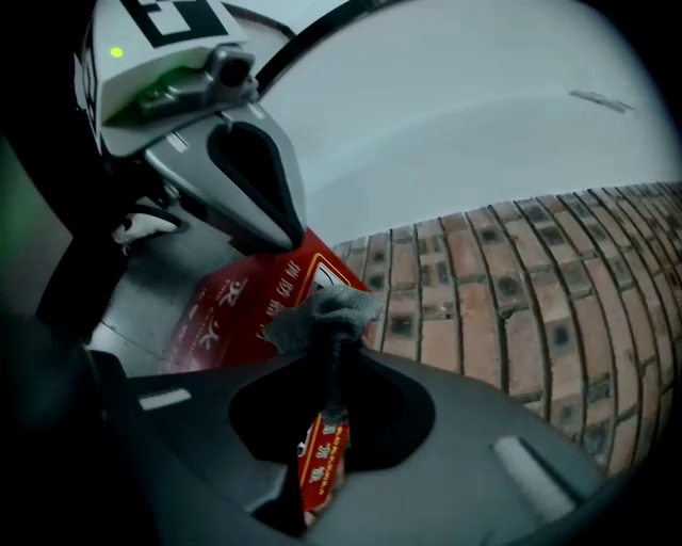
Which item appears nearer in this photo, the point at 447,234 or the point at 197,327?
the point at 197,327

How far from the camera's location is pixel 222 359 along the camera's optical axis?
0.381ft

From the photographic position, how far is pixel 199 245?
0.531 meters

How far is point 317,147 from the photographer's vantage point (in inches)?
17.04

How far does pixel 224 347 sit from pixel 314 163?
0.544m

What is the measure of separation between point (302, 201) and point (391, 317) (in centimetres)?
24.1

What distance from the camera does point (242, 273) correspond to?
214 mm

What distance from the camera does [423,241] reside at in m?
0.323

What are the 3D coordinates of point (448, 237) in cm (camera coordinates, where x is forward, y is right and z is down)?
(29.1, 22.6, -6.2)

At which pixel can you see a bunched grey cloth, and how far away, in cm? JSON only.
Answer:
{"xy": [323, 310], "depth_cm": 11.5}

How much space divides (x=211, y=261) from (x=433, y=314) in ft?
2.488

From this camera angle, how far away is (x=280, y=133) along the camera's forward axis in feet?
0.305

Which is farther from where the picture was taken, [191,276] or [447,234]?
[191,276]

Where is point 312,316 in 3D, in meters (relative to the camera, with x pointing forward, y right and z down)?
(0.110, -0.018, 0.034)

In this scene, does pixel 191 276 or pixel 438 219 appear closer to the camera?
pixel 438 219

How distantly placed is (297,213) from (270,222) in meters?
0.021

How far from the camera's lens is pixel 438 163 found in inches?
10.84

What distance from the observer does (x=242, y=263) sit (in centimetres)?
24.5
